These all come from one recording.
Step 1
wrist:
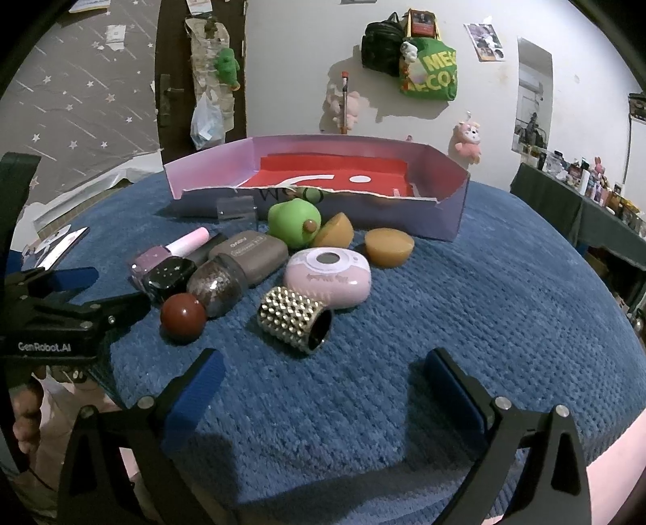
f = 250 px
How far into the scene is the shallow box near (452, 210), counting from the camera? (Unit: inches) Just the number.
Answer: 7.5
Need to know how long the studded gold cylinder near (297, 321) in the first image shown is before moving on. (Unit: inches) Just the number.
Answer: 1.5
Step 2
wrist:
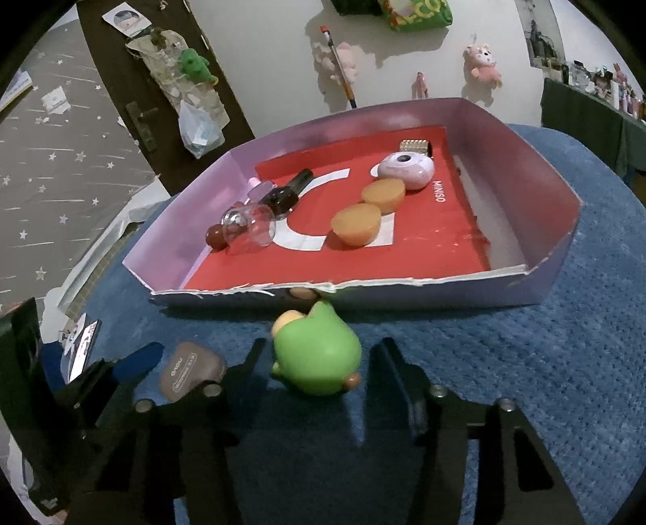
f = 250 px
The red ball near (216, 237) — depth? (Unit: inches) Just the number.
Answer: 9.4
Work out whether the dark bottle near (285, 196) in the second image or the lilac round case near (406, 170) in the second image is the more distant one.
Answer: dark bottle
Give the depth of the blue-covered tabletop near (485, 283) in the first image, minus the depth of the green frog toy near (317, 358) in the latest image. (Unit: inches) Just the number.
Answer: 2.4
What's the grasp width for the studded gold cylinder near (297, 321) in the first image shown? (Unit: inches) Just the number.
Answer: 1.0
